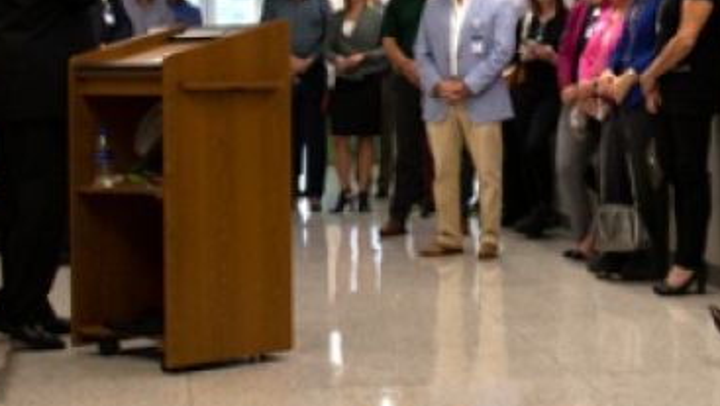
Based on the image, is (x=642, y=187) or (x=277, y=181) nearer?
(x=277, y=181)

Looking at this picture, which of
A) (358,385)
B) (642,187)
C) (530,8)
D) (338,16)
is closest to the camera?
(358,385)

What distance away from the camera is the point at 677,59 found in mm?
5841

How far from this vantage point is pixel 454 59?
719 centimetres

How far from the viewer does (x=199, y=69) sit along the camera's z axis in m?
4.49

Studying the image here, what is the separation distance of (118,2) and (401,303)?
1.59m

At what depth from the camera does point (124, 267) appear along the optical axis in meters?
5.11

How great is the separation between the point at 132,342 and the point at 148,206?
1.54ft

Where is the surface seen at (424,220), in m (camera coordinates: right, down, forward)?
(0.40, 0.11, 9.08)

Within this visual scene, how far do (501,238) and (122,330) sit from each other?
3.58 metres

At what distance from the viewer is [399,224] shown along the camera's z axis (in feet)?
26.7

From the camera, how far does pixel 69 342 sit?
5197 mm

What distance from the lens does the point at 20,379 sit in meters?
4.59

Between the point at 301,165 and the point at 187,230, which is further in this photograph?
the point at 301,165

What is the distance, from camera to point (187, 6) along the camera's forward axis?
365 inches

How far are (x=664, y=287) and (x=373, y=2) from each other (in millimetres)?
4555

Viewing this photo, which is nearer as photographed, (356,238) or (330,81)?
(356,238)

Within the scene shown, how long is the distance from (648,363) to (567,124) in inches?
112

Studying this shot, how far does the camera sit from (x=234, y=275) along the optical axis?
4633 mm

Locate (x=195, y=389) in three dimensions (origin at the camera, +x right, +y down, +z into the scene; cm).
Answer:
(-48, 54, 439)

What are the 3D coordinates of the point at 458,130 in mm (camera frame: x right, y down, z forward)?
(484, -358, 7300)

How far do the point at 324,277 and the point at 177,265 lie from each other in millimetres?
2133

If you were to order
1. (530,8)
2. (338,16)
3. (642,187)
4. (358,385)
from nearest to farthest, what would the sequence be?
(358,385) → (642,187) → (530,8) → (338,16)
